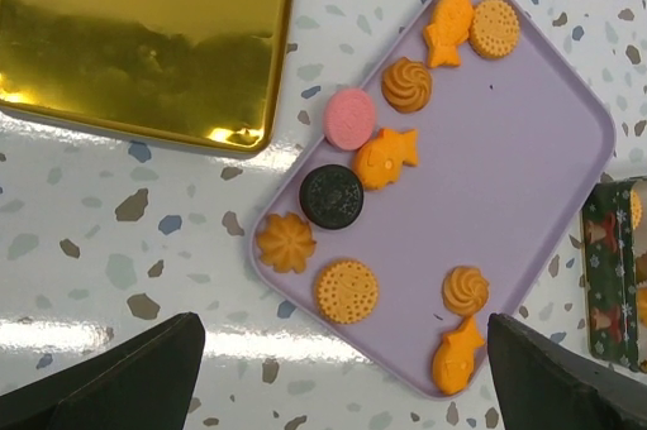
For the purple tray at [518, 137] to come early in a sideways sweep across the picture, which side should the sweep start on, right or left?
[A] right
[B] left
A
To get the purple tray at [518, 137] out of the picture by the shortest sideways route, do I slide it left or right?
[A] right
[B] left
A
